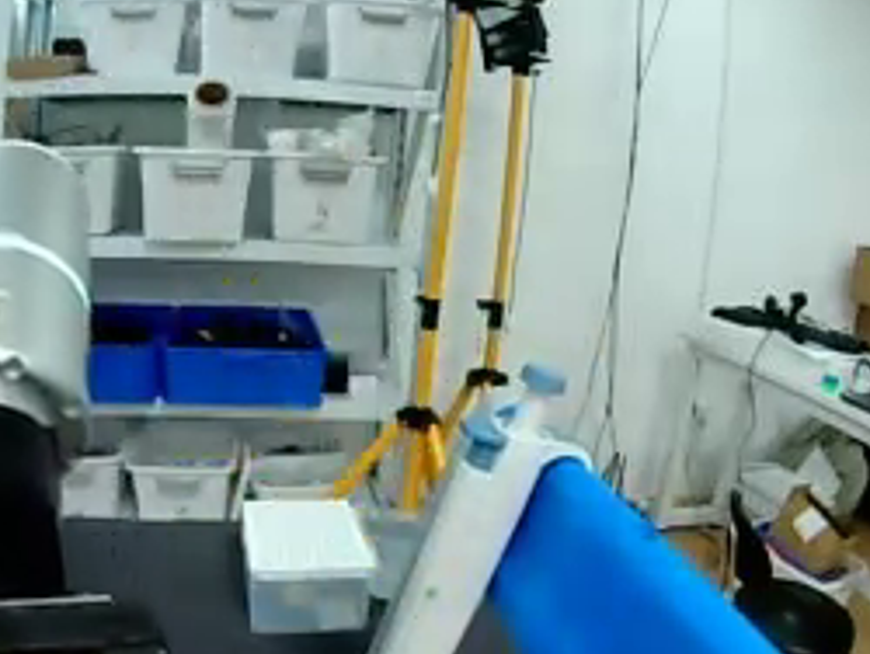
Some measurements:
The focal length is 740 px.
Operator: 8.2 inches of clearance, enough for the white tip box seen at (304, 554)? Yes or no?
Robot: yes
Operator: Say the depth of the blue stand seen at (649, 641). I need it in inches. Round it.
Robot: around 8 inches
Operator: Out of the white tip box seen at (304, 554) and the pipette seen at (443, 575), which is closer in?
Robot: the pipette
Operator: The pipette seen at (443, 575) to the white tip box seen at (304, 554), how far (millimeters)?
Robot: around 329 millimeters
